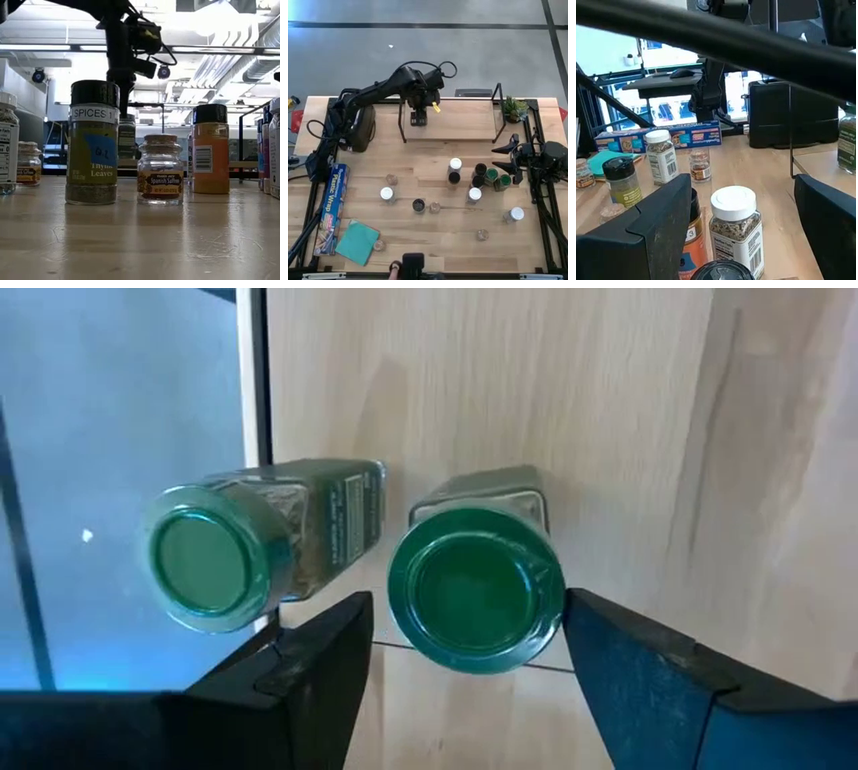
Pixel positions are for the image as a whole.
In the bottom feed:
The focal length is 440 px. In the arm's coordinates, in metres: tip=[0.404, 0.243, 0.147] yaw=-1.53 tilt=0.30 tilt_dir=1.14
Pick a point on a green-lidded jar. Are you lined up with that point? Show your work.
Green-lidded jar: pixel (476, 589)
Where the gripper would land: (472, 608)
Gap right in the picture ≈ 0.002 m
Gap up in the picture ≈ 0.006 m
Picture right, in the arm's axes = (cos(yaw), sin(yaw)) = (cos(-1.53), sin(-1.53)) = (0.041, -0.999)
Picture up, in the arm's axes = (-sin(yaw), cos(yaw)) = (0.999, 0.041)
Move = gap right · picture right + gap up · picture up = 0.002 · (0.041, -0.999) + 0.006 · (0.999, 0.041) = (0.006, -0.002) m
Target = tip + move = (0.404, 0.243) + (0.006, -0.002) = (0.410, 0.241) m
Distance to move = √(0.006² + (-0.002)²) = 0.006 m
Lined up (within 0.02 m)? 0.006 < 0.02, so yes
